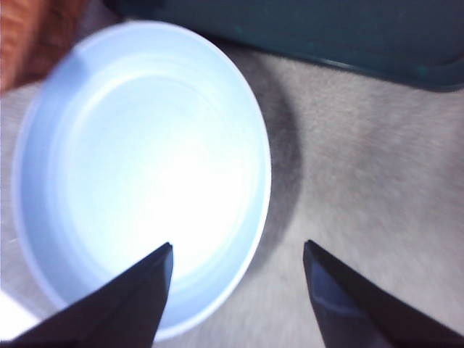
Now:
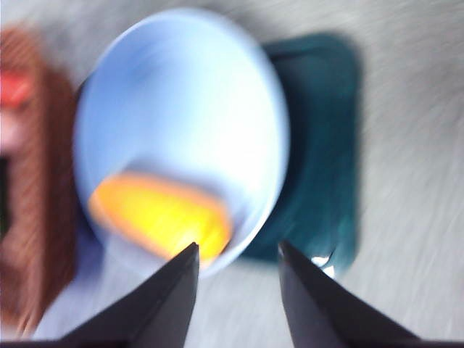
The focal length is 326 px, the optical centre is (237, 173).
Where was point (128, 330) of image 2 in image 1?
on the gripper
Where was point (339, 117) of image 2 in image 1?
out of view
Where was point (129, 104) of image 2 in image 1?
out of view
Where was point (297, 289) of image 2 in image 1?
on the gripper
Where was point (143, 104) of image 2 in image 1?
out of view
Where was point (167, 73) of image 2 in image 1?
out of view
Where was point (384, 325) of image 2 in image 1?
on the gripper
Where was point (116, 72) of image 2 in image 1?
out of view
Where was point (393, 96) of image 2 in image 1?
out of view
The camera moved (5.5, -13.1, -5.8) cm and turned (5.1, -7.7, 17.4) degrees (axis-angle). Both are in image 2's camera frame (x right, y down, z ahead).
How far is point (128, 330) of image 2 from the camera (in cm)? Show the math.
Same point in image 1: it moves with the camera, so can't triangulate
Estimated depth ≈ 6.8 cm
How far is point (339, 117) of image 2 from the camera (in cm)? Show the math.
Same point in image 1: out of view, so can't triangulate
Estimated depth ≈ 21.1 cm
